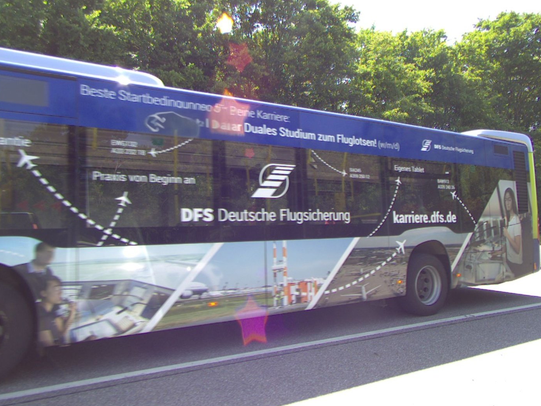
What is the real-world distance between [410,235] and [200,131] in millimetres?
3566

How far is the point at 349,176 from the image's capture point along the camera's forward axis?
8.61 m

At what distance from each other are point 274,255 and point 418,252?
102 inches

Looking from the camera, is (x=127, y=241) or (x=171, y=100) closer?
(x=127, y=241)

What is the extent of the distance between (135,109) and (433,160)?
15.5ft

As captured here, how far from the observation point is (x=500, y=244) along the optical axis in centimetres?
716

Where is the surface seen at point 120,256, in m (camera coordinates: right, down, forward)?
(-1.51, 0.52, 3.78)

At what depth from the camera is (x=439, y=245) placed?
7.13m

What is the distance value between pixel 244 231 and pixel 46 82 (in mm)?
2510

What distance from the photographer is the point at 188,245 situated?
13.6ft

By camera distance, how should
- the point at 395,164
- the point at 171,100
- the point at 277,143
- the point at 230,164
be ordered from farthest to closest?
the point at 395,164 > the point at 230,164 > the point at 277,143 > the point at 171,100

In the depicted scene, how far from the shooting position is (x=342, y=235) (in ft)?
17.1

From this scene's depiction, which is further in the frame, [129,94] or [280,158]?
[280,158]

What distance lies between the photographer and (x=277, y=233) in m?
4.79

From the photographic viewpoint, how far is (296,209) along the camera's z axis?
493 cm

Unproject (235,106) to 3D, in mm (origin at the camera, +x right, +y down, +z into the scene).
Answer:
(-426, -1106, 4574)

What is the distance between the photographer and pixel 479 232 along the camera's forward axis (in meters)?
6.81

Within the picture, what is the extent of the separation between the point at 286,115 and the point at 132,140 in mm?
2426

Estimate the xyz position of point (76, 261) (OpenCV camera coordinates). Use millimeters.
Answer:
(-2125, 608, 4102)

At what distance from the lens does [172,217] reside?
4104mm

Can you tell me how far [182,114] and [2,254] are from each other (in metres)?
2.17

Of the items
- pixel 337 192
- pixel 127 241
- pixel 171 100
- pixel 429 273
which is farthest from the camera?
pixel 429 273

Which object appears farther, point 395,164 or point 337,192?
point 395,164
